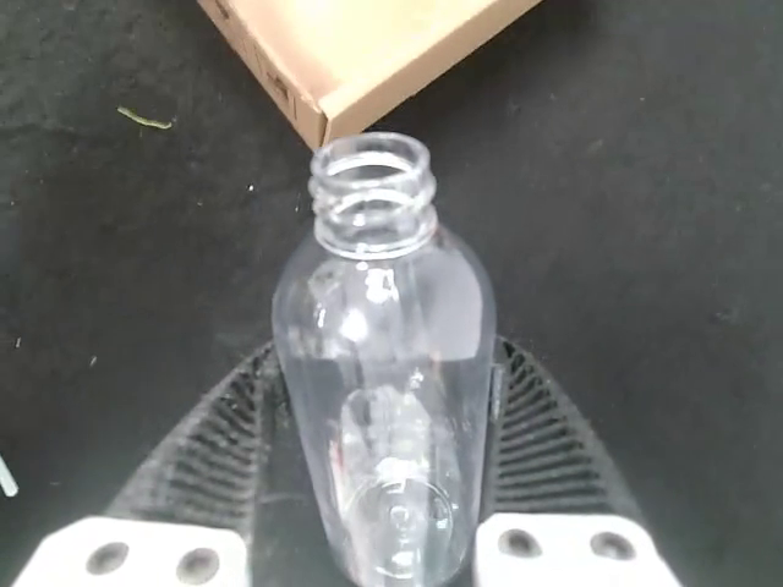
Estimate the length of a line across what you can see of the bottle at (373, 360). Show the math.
Actual size ≈ 4.3 cm
Opposite edges: (280, 360), (491, 360)
Size in pixels = 491 − 280 = 211 px
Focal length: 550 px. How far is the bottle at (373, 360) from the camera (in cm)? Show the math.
Distance from the camera = focal length × actual size / size in pixels = 550 × 4.3 / 211 = 11.2 cm
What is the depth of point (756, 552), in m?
0.249
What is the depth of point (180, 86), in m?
0.231
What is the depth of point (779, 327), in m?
0.257
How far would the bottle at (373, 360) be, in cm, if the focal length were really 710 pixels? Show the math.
Distance from the camera = focal length × actual size / size in pixels = 710 × 4.3 / 211 = 14.5 cm
